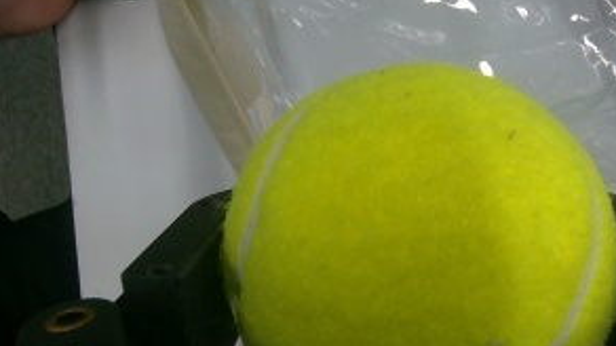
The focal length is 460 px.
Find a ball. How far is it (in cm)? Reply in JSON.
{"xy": [420, 260], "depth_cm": 6.8}
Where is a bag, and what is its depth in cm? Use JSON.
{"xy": [517, 60], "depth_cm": 29.9}
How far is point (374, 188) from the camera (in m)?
0.07
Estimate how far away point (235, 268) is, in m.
0.08
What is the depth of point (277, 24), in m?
0.32
